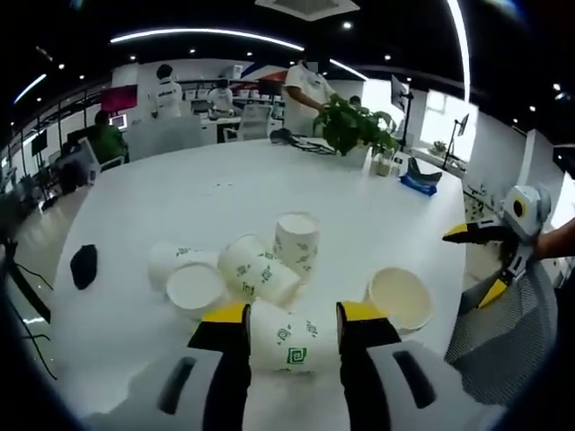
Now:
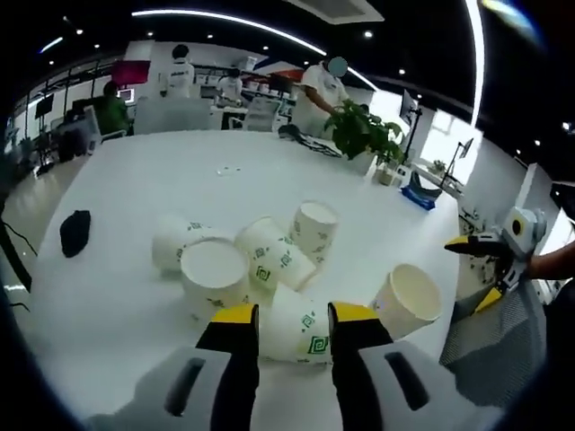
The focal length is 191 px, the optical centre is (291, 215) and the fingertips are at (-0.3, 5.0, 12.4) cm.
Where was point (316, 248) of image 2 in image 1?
[300, 258]
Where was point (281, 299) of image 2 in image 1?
[259, 314]
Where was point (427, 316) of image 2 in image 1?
[412, 324]
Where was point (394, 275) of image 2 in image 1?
[374, 284]
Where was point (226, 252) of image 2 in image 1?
[205, 275]
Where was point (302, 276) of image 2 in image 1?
[283, 289]
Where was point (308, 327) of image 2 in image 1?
[284, 340]
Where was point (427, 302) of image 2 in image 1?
[414, 308]
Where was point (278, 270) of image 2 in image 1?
[259, 285]
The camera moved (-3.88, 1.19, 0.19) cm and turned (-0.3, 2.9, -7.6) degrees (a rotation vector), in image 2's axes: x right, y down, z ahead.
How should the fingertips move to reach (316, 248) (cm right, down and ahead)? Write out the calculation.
Same point in image 1: (300, 258)
Lens distortion: small
With the camera's turn undone = (300, 258) rotated by (0.3, -2.9, 7.6) degrees = (285, 257)
Shift in x = 285 − 316 = -31 px
Pixels from centre = 285 − 291 = -6 px
Depth = (focal length × move right − pixels from centre × move ahead) ÷ shift = (191 × (-3.88) − (-6) × 0.19) ÷ (-31) = (-741.08 − (-1.14)) ÷ (-31) = -739.94 ÷ (-31) = 23.9 cm
Right of the camera = (x − centre x) × depth ÷ focal length = (316 − 291) × 23.9 ÷ 191 = 3.1 cm
Down from the camera = (y − centre y) × depth ÷ focal length = (248 − 215) × 23.9 ÷ 191 = 4.1 cm
From the fingertips = (right, down, depth) − fingertips = (3.1, 4.1, 23.9) − (-0.3, 5.0, 12.4) = (3.4, -0.9, 11.5) cm
Between the fingers? no
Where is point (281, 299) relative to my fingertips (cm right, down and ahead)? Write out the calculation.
Same point in image 1: (259, 314)
Lens distortion: too large to triangulate
Depth by eye ≈ 14.0 cm
Right of the camera ≈ -0.8 cm
Down from the camera ≈ 6.7 cm
From the fingertips = (right, down, depth) − fingertips = (-0.8, 6.7, 14.0) − (-0.3, 5.0, 12.4) = (-0.5, 1.7, 1.6) cm
Between the fingers? no
